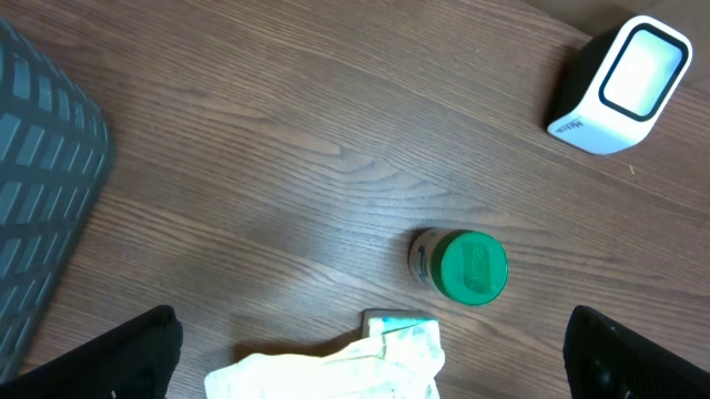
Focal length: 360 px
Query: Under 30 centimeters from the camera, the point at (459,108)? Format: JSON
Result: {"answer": false}
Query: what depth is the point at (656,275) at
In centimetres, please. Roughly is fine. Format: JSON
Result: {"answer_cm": 45}
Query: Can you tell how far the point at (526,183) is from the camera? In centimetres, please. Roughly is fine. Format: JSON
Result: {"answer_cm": 42}
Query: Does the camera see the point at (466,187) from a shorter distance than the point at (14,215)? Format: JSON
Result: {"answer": false}
